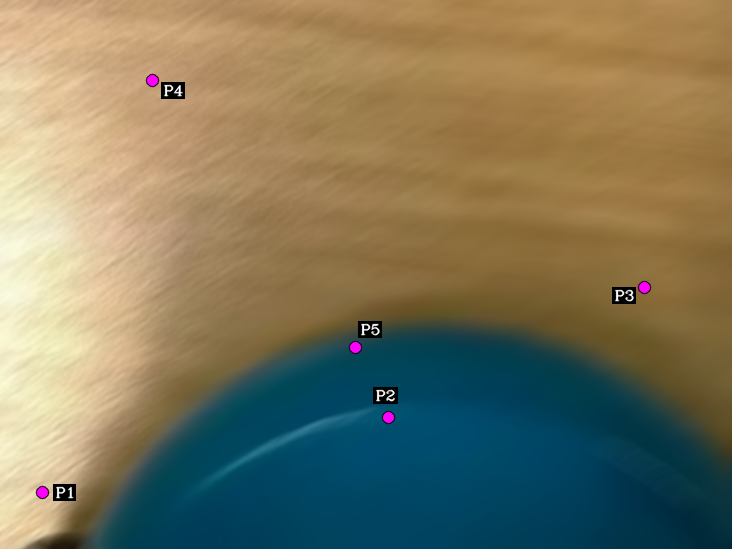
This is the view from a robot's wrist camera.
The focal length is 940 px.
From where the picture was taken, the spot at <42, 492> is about 98 millimeters away.
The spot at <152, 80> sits 88 millimeters from the camera.
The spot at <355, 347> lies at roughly 83 millimeters from the camera.
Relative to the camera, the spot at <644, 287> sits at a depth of 91 millimeters.
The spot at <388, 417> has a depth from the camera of 76 millimeters.
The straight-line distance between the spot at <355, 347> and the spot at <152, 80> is 31 millimeters.
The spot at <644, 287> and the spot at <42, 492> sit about 64 millimeters from each other.
